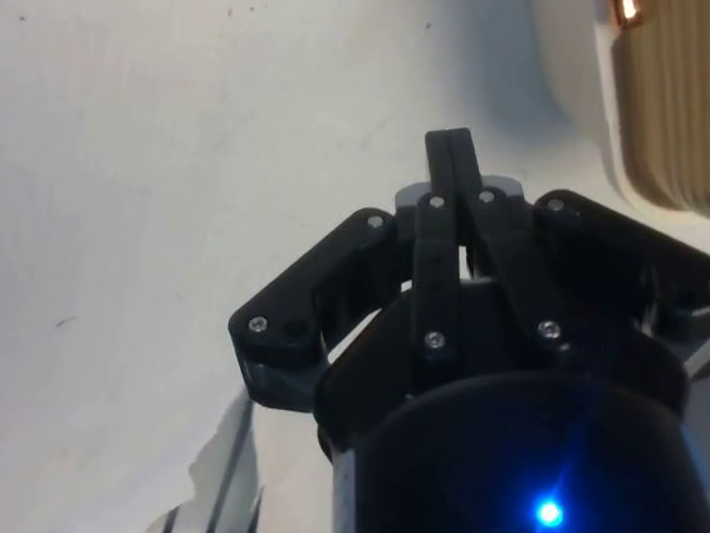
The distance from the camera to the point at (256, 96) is 498 millimetres.
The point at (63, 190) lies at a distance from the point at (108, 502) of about 303 millimetres.
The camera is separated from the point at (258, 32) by 476 millimetres.
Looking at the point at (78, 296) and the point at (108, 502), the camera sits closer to the point at (78, 296).
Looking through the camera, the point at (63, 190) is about 504 millimetres away.
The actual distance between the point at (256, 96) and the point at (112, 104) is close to 90 millimetres.
